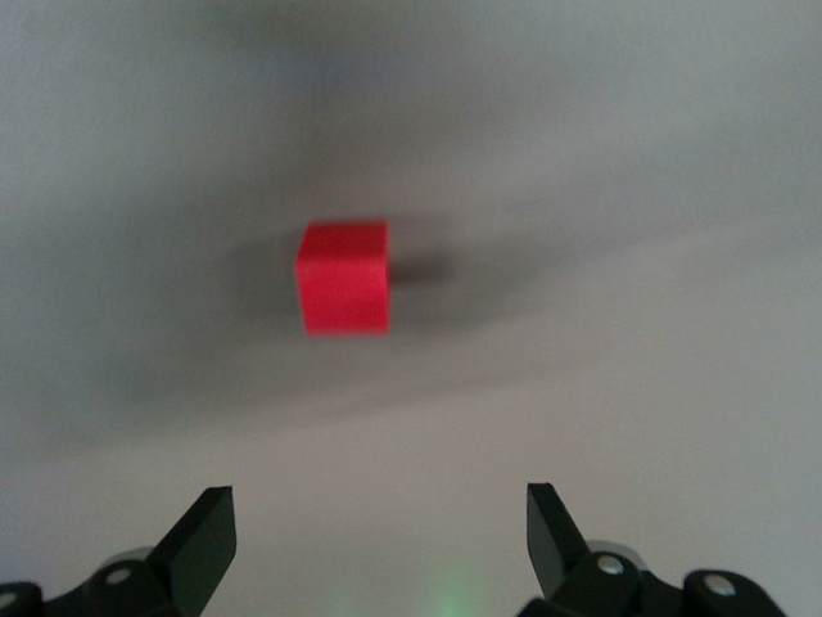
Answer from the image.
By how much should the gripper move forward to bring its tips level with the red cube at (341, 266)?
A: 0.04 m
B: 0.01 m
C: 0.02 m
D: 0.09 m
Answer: A
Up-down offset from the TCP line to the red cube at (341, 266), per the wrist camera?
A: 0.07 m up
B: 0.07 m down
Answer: A
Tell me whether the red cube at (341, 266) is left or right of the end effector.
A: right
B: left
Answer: B
